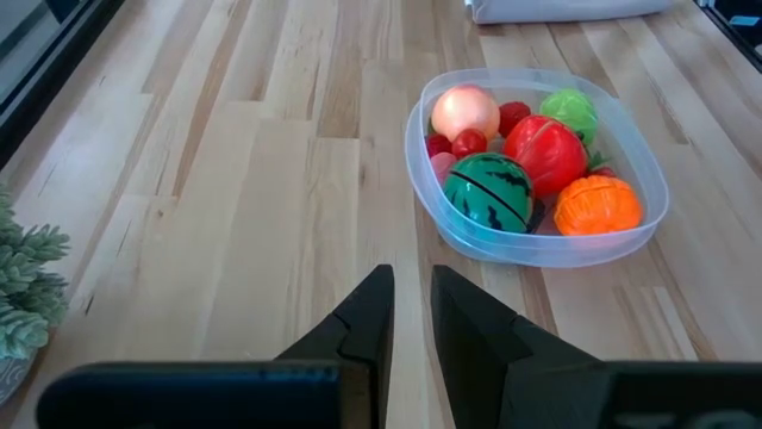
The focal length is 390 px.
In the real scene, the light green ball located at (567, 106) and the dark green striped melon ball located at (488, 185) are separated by 11.2cm, point to point.
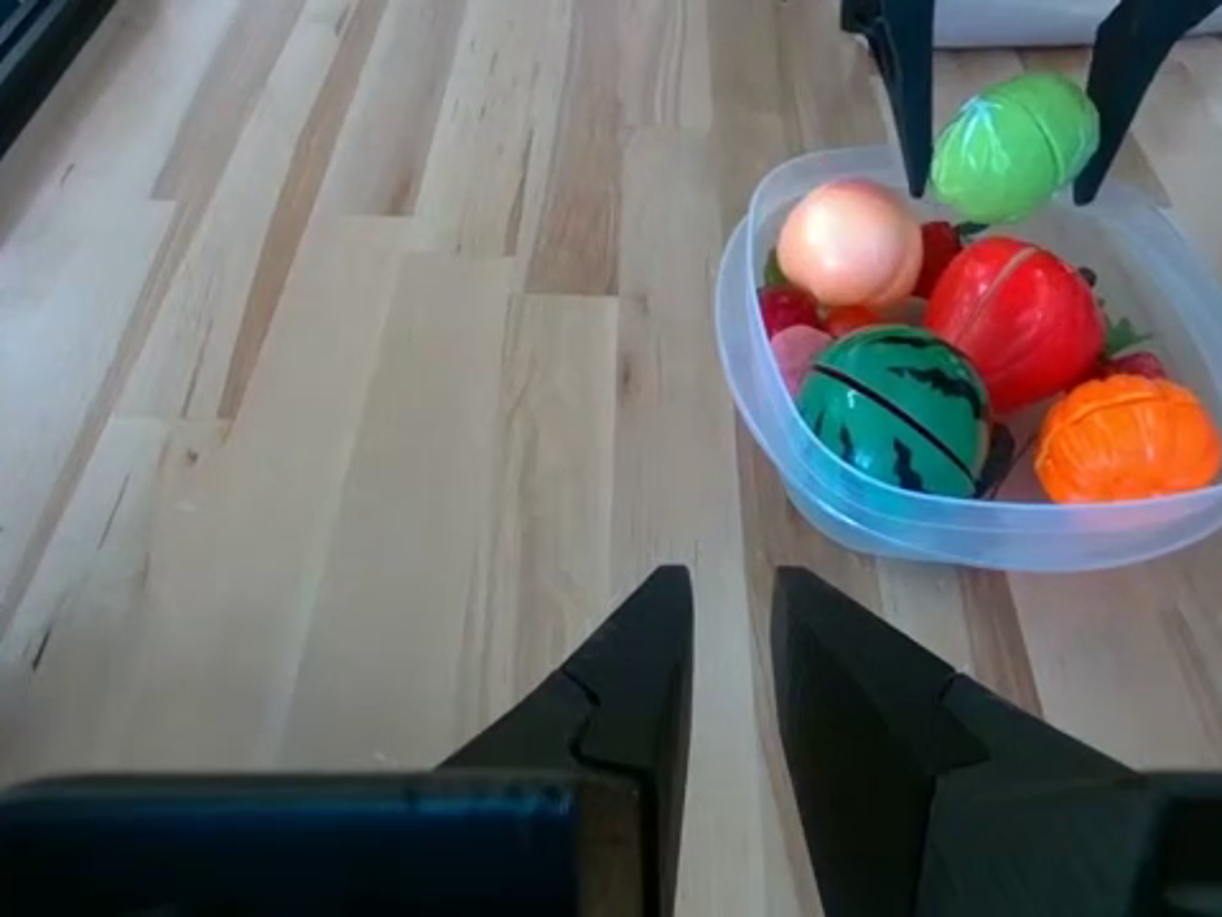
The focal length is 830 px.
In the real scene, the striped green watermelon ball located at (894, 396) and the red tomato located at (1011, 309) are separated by 5.2cm, point to point.
